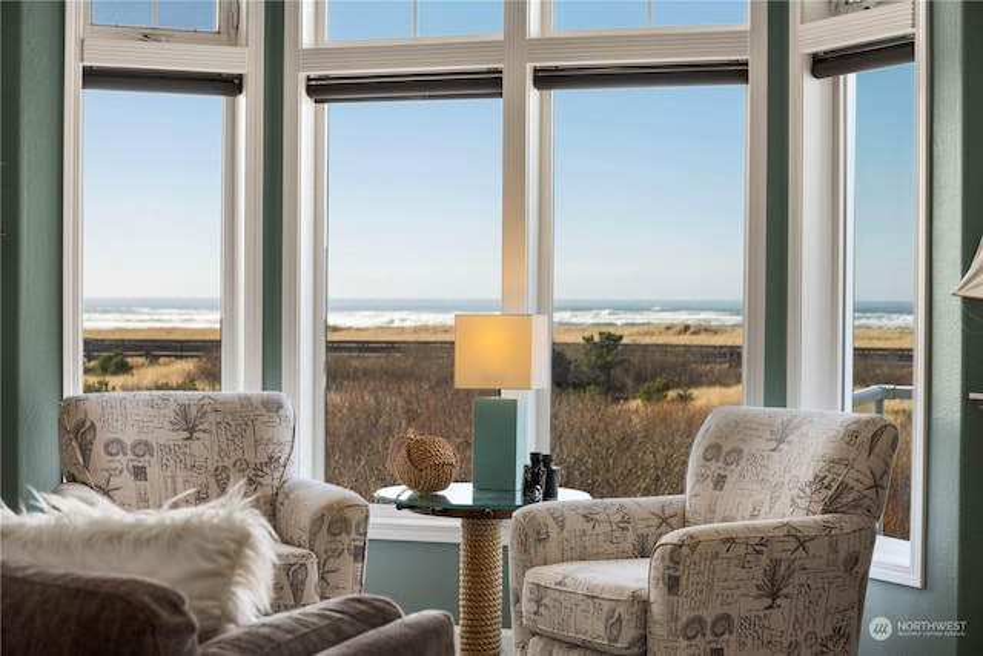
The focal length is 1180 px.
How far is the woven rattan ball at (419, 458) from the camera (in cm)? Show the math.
Edges: (389, 462), (458, 462)
Physical size: about 22.5 cm
Apparent size = 458 - 389 = 69 px
Depth = focal length * physical size / apparent size = 1180 * 22.5 / 69 = 384.8 cm
